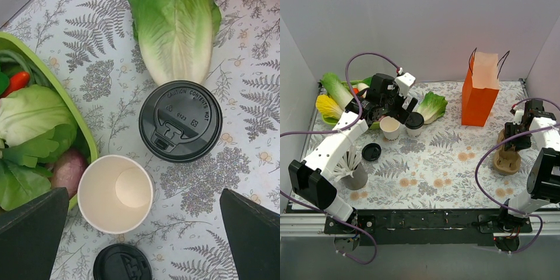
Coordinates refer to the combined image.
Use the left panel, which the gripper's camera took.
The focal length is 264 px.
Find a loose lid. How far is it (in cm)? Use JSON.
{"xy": [123, 273], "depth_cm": 39.5}
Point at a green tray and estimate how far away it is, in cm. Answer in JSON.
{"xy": [86, 130], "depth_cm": 33.3}
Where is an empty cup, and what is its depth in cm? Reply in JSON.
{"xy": [116, 194], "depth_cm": 40.1}
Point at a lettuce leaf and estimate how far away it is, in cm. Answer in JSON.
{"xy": [175, 34], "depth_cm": 30.8}
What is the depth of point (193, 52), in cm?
32.0
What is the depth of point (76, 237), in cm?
41.6
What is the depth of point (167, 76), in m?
0.327
